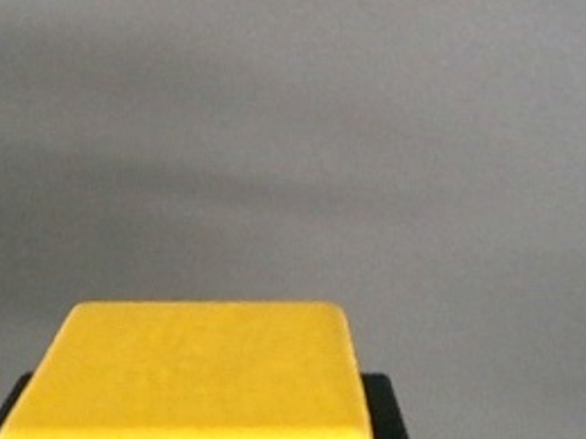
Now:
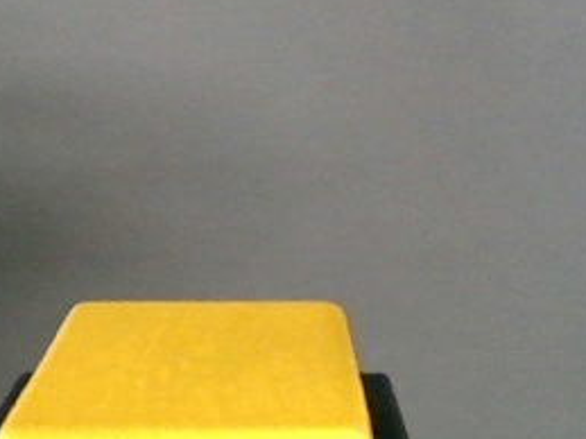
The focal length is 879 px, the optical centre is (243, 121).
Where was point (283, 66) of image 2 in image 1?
out of view
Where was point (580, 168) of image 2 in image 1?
hidden
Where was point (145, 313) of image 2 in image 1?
moved
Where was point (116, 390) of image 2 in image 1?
moved
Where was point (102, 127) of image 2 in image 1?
out of view
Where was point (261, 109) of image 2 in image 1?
out of view
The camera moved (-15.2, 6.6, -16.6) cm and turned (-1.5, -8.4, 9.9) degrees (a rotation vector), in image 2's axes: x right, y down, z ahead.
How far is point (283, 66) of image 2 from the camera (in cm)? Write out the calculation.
Match in image 1: out of view, so can't triangulate
Estimated depth ≈ 52.2 cm
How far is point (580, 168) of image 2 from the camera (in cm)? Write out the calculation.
Match in image 1: hidden, so can't triangulate
Estimated depth ≈ 52.0 cm
